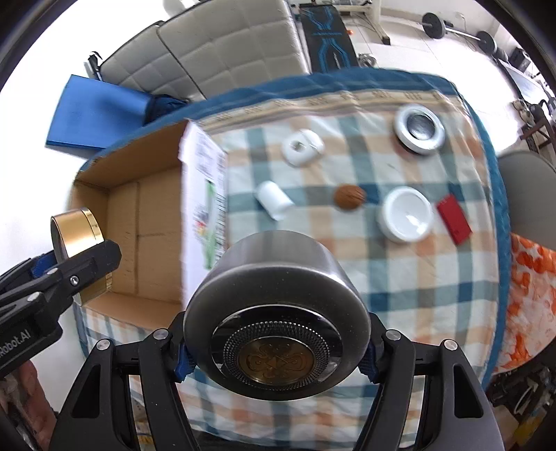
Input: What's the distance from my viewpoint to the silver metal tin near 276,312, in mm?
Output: Estimated at 67 mm.
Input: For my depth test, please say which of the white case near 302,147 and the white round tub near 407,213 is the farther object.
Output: The white case is farther.
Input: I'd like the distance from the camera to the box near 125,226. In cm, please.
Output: The camera is 35.1 cm from the box near 125,226.
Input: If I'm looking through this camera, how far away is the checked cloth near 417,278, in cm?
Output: It's about 23.0 cm away.
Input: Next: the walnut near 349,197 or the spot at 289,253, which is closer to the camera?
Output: The spot at 289,253, I think.
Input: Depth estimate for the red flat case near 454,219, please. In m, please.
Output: Depth: 0.215 m.
